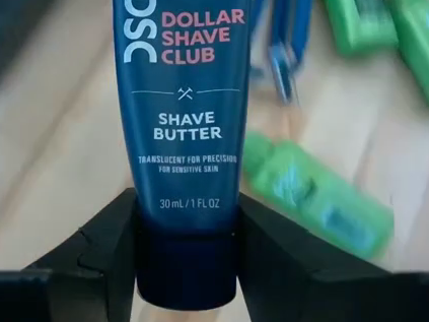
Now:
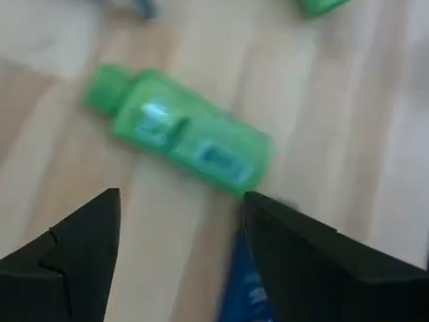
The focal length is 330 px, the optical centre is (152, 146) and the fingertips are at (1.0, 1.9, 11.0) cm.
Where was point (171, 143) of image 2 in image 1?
[303, 206]
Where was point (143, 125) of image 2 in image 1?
[279, 186]
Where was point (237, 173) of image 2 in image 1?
[360, 237]
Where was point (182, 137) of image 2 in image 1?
[311, 201]
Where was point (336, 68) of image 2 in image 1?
out of view
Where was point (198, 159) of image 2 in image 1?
[323, 220]
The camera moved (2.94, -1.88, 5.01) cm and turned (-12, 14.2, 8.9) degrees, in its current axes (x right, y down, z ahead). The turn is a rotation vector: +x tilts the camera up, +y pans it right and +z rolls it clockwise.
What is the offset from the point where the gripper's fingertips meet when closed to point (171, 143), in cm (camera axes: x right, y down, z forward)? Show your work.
In image 1: (303, 206)
Lens distortion: small
Corrected for the turn = (303, 206) rotated by (12, -14.2, -8.9) degrees = (213, 118)
Disparity in x = 213 − 171 = 42 px
Pixels from centre = 213 − 152 = 61 px
Depth = (focal length × move right − pixels from centre × move ahead) / disparity = (330 × 2.94 − 61 × 5.01) / 42 = (970.2 − 305.61) / 42 = 664.59 / 42 = 15.8 cm
Right of the camera = (x − centre x) × depth / focal length = (171 − 152) × 15.8 / 330 = 0.9 cm
Down from the camera = (y − centre y) × depth / focal length = (143 − 146) × 15.8 / 330 = -0.1 cm
Offset = (right, down, depth) − fingertips = (0.9, -0.1, 15.8) − (1.0, 1.9, 11.0) = (-0.1, -2.0, 4.8) cm
Between the fingers? no
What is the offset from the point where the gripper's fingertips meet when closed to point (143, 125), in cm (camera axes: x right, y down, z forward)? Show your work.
In image 1: (279, 186)
Lens distortion: small
Corrected for the turn = (279, 186) rotated by (12, -14.2, -8.9) degrees = (191, 103)
Disparity in x = 191 − 143 = 48 px
Pixels from centre = 191 − 152 = 39 px
Depth = (focal length × move right − pixels from centre × move ahead) / disparity = (330 × 2.94 − 39 × 5.01) / 48 = (970.2 − 195.39) / 48 = 774.81 / 48 = 16.1 cm
Right of the camera = (x − centre x) × depth / focal length = (143 − 152) × 16.1 / 330 = -0.4 cm
Down from the camera = (y − centre y) × depth / focal length = (125 − 146) × 16.1 / 330 = -1.0 cm
Offset = (right, down, depth) − fingertips = (-0.4, -1.0, 16.1) − (1.0, 1.9, 11.0) = (-1.4, -2.9, 5.1) cm
Between the fingers? no
